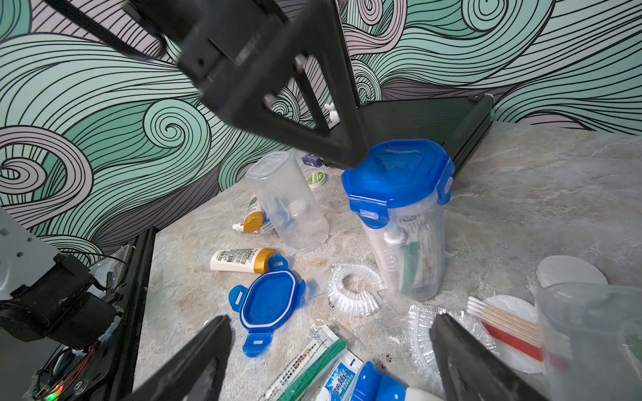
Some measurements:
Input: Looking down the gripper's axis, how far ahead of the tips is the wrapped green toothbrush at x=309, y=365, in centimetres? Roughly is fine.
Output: 7 centimetres
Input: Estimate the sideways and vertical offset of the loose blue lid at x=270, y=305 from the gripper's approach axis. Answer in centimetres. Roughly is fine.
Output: 8 centimetres to the left / 17 centimetres down
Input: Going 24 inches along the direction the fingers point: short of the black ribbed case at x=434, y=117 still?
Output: No
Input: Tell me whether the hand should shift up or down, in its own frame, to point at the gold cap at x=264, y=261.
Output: Down
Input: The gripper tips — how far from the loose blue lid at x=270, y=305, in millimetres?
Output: 240 millimetres
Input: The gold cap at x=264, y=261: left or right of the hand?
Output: Left
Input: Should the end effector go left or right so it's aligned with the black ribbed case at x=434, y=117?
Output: Right
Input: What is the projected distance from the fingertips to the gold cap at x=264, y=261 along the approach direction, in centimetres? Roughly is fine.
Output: 21 centimetres
